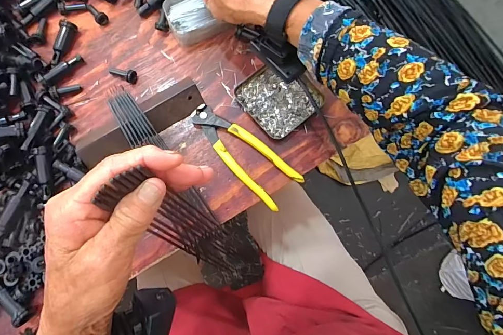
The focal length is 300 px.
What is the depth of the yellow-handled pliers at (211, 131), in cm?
40.1
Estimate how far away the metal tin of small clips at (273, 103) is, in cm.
42.5
